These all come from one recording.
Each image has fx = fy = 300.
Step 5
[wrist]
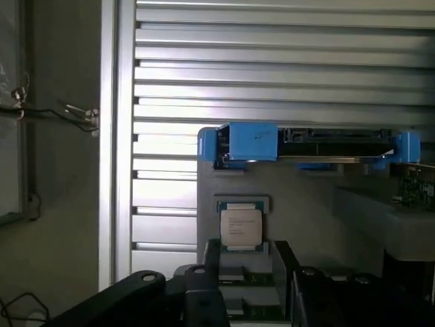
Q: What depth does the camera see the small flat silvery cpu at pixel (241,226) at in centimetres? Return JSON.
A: {"result_cm": 30.1}
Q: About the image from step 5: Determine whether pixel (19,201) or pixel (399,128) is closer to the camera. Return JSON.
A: {"result": "pixel (399,128)"}
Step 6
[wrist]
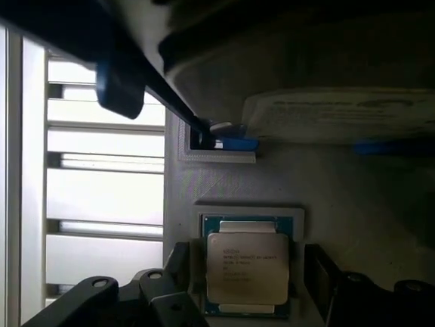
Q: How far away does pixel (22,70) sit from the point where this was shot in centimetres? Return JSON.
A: {"result_cm": 17.6}
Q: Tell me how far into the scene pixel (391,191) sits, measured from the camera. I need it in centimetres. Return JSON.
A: {"result_cm": 15.8}
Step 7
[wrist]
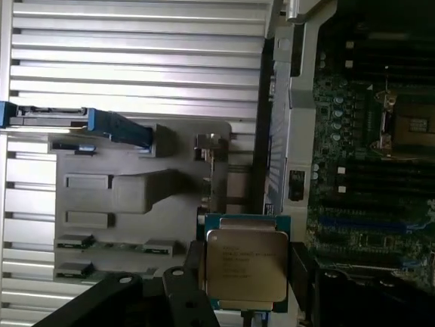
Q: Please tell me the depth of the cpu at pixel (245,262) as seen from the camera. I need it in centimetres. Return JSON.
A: {"result_cm": 13.8}
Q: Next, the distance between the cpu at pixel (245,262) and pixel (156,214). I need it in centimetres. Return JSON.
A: {"result_cm": 24.4}
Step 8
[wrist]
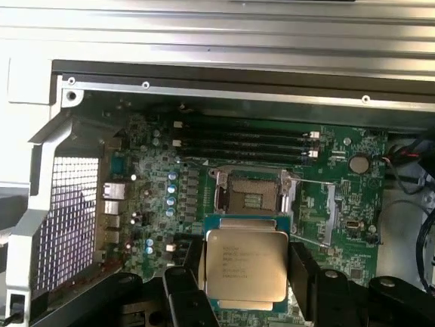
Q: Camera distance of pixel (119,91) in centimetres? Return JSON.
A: {"result_cm": 19.7}
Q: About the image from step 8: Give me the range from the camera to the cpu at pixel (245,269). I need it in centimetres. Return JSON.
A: {"result_cm": 13.5}
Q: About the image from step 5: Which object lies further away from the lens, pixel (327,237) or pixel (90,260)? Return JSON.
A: {"result": "pixel (90,260)"}
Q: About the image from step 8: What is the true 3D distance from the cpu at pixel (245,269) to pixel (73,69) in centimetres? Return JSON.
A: {"result_cm": 16.6}
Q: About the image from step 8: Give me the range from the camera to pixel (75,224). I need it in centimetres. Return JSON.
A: {"result_cm": 27.0}
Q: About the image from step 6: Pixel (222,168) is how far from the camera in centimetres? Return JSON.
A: {"result_cm": 16.2}
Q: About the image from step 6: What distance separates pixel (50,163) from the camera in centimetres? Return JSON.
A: {"result_cm": 17.7}
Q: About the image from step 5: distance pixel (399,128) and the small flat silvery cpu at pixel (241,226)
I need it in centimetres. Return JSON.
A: {"result_cm": 19.8}
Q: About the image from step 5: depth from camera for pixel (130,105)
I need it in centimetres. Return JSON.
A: {"result_cm": 32.1}
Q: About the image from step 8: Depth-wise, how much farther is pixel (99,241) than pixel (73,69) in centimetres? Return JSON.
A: {"result_cm": 12.7}
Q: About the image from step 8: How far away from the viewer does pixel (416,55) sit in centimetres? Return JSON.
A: {"result_cm": 34.6}
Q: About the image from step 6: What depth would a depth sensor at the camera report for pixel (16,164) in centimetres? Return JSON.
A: {"result_cm": 17.7}
